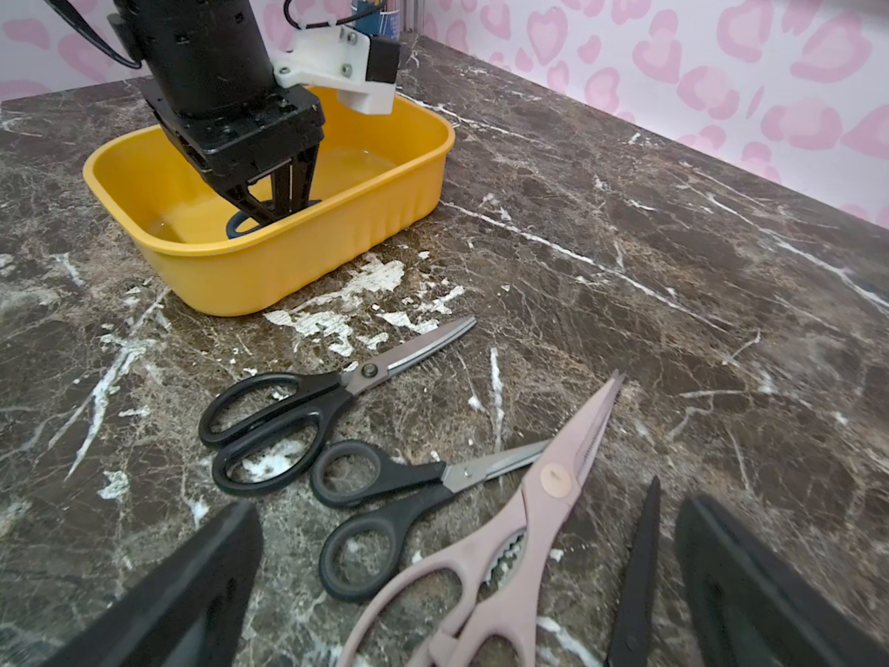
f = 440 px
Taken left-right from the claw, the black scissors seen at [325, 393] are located 7.9 centimeters to the left.
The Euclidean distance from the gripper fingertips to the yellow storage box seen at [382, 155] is 38.9 centimeters.
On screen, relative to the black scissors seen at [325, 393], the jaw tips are lower.
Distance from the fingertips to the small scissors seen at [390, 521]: 12.7 centimeters.
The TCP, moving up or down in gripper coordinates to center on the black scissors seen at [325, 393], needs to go 7.9 centimeters down.
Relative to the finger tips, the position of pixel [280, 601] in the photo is lower.
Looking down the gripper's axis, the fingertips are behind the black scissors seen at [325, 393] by 13.2 centimeters.
